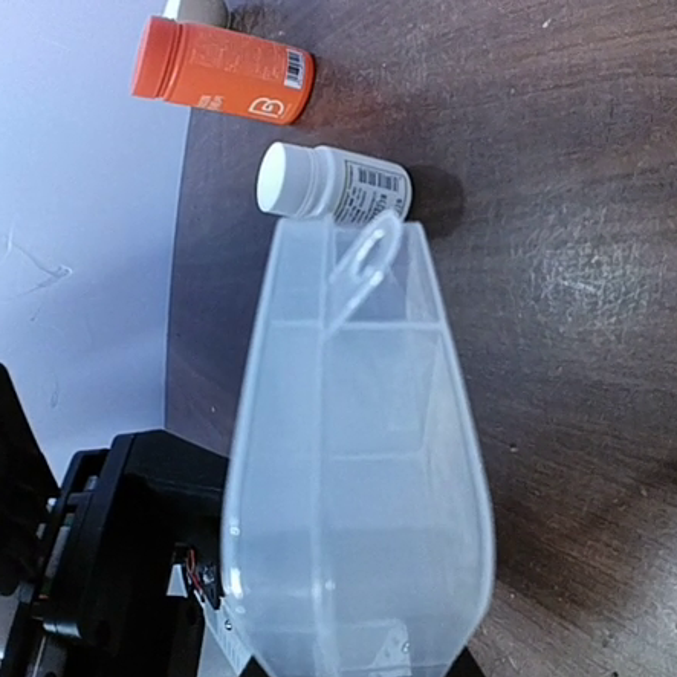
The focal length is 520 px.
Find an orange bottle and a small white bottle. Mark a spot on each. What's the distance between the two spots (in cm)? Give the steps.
Orange bottle: at (204, 68), depth ≈ 25.5 cm
Small white bottle: at (303, 182), depth ≈ 18.7 cm
Gap in the image plane ≈ 12.0 cm
Depth gap = 25.5 - 18.7 = 6.8 cm
Distance = sqrt(gap in the image plane^2 + depth gap^2) = sqrt(12.0^2 + 6.8^2) = 13.8 cm
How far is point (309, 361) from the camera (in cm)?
7.2
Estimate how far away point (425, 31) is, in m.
0.201
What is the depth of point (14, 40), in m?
0.479
